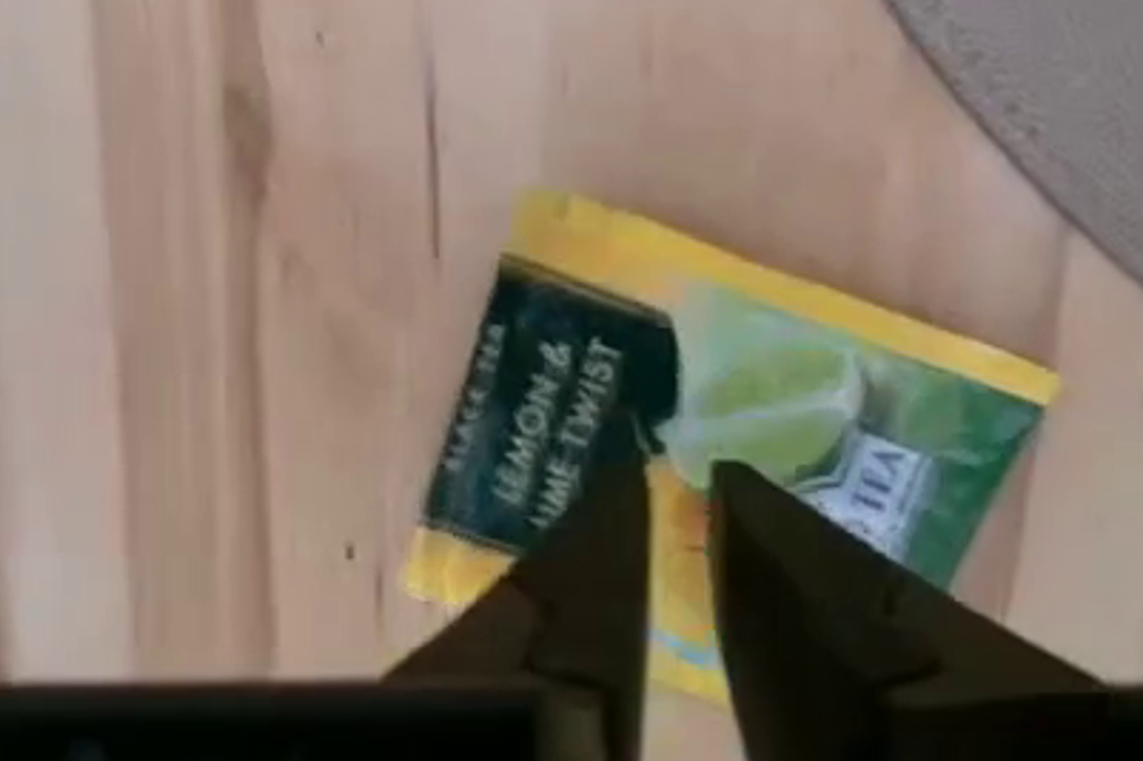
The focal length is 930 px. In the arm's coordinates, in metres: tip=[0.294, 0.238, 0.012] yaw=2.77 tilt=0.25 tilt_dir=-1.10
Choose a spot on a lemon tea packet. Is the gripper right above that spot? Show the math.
Lemon tea packet: at (662, 351)
Where the gripper would land: (698, 454)
Error right in the picture ≈ -0.005 m
Error up in the picture ≈ 0.014 m
Picture right, in the arm's axes = (cos(yaw), sin(yaw)) = (cos(2.77), sin(2.77)) = (-0.932, 0.363)
Picture up, in the arm's axes = (-sin(yaw), cos(yaw)) = (-0.363, -0.932)
Move = error right · picture right + error up · picture up = -0.005 · (-0.932, 0.363) + 0.014 · (-0.363, -0.932) = (0.000, -0.015) m
Goal = tip + move = (0.294, 0.238) + (0.000, -0.015) = (0.294, 0.223) m
Distance to move = √(0.000² + (-0.015)²) = 0.015 m
Lined up (within 0.02 m)? 0.015 < 0.02, so yes
